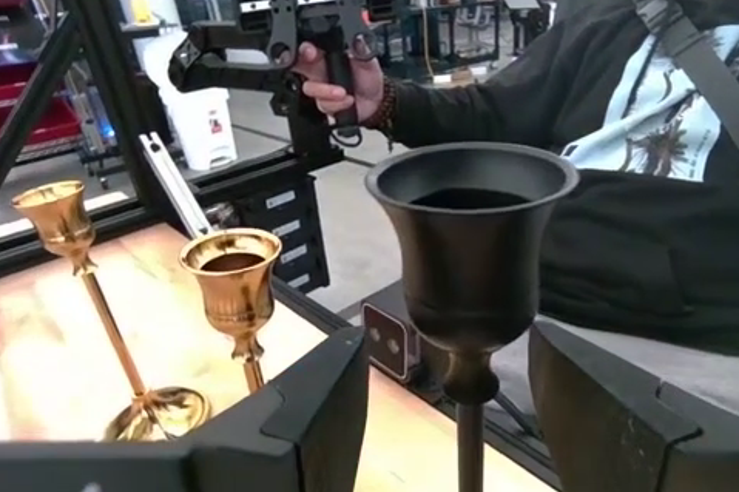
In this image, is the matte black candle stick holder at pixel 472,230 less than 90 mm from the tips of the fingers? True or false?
True

